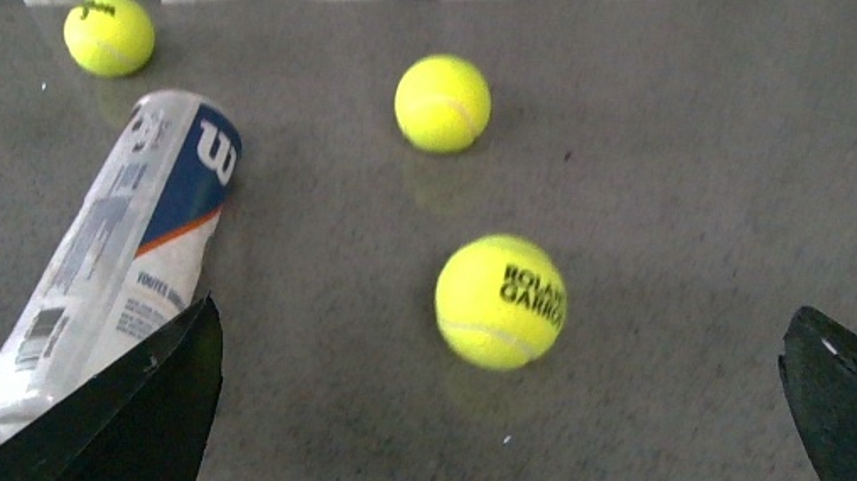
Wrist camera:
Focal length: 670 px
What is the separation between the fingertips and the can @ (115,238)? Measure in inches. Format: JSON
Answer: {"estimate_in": 12}
